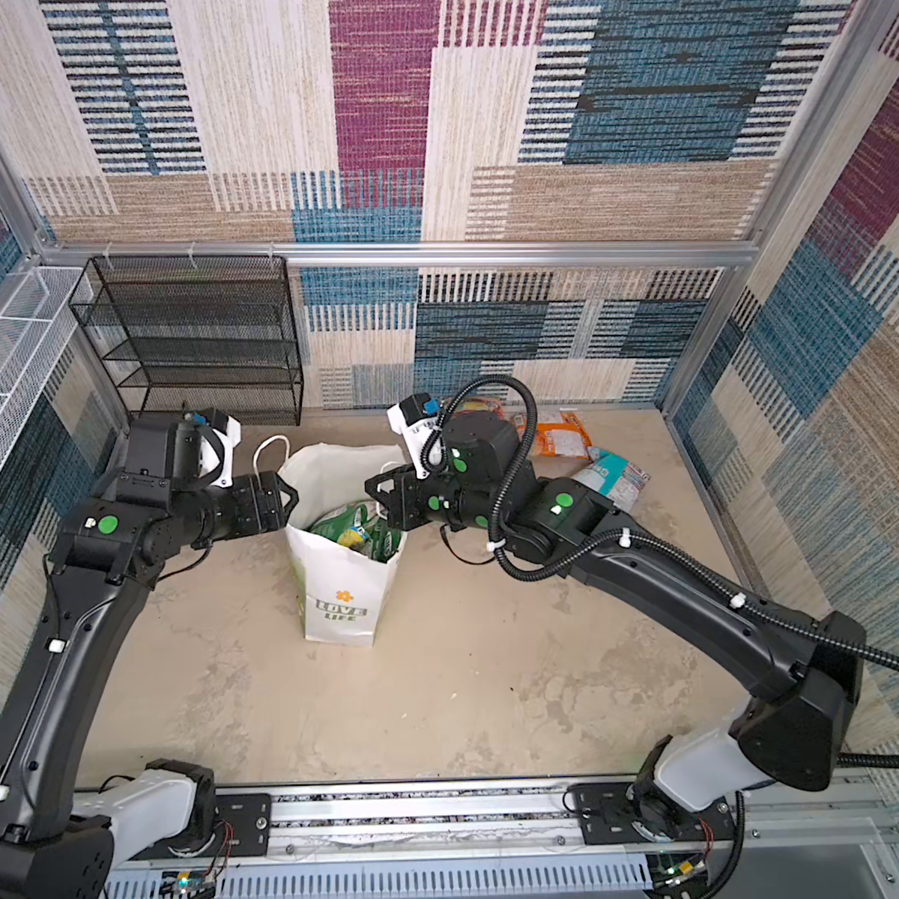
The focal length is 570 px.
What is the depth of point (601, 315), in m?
1.122
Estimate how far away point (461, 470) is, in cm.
55.6
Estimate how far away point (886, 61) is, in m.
0.742
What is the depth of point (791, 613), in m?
0.449
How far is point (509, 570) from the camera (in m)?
0.531
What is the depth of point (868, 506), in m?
0.773
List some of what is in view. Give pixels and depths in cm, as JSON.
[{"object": "black wire mesh shelf", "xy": [192, 339], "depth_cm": 112.9}, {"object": "aluminium base rail", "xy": [470, 843], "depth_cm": 73.9}]
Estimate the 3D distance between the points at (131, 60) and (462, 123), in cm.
46.0
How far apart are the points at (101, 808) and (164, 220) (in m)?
0.832
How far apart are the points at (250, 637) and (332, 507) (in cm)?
24.9
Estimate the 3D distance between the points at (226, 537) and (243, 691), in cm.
35.6
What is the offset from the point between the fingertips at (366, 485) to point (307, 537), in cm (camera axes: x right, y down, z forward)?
-7.7, 6.7, 1.5
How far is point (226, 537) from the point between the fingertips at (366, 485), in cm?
18.8
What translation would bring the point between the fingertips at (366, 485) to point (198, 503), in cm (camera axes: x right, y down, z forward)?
-16.5, 1.3, -15.5
